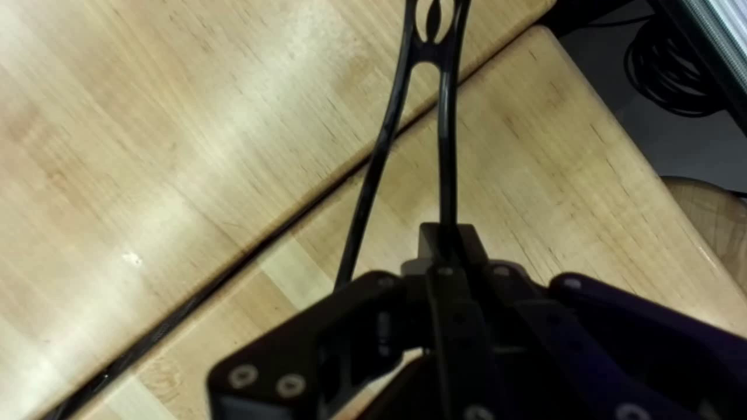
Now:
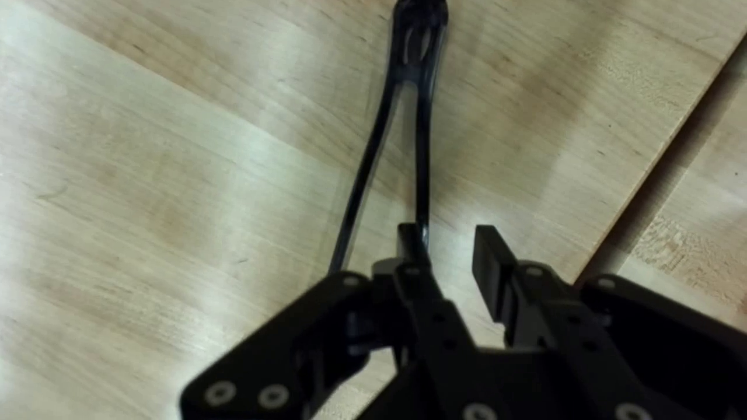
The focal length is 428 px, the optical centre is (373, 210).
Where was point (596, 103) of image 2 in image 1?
[131, 241]
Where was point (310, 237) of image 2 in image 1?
out of view
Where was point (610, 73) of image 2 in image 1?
[147, 221]
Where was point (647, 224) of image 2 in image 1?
[155, 358]
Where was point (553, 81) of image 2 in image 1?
[97, 209]
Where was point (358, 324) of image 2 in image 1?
on the gripper
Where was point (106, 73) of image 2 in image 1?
out of view
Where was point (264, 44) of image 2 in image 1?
out of view
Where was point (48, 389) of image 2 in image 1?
out of view
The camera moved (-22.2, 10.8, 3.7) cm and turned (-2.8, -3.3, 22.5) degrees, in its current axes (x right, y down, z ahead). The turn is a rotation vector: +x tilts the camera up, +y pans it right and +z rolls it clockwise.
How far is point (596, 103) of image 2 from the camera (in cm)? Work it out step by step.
Same point in image 1: (131, 241)
Lens distortion: small
Without the rotation = (131, 241) rotated by (2.8, 3.3, -22.5) degrees = (188, 302)
Parallax in x = 188 - 596 = -408 px
Pixels from centre = 188 - 373 = -185 px
Depth = (focal length * move right - pixels from centre * move ahead) / parallax = (428 * (-22.2) - (-185) * 3.7) / (-408) = (-9501.6 - (-684.5)) / (-408) = -8817.1 / (-408) = 21.6 cm
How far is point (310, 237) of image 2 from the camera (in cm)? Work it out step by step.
Same point in image 1: out of view, so can't triangulate
Depth by eye ~ 23.2 cm
